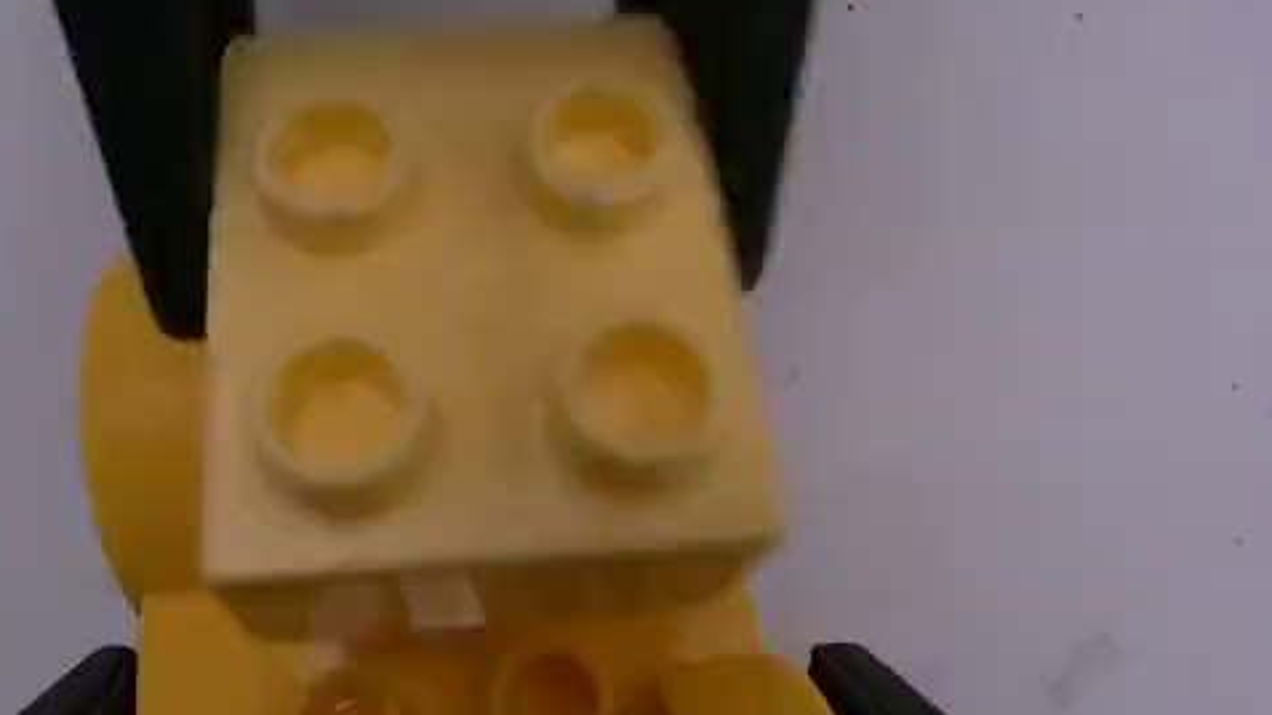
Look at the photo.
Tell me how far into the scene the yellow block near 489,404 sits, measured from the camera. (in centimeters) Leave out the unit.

5.9

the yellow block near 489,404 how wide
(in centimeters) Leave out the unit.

3.1

